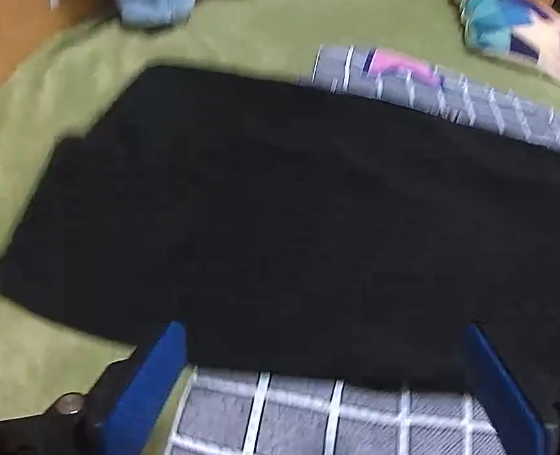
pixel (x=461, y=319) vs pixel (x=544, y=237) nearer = pixel (x=461, y=319)
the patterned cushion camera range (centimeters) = 58.7
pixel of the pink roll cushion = no pink roll cushion in this image
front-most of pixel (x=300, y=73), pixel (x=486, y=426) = pixel (x=486, y=426)
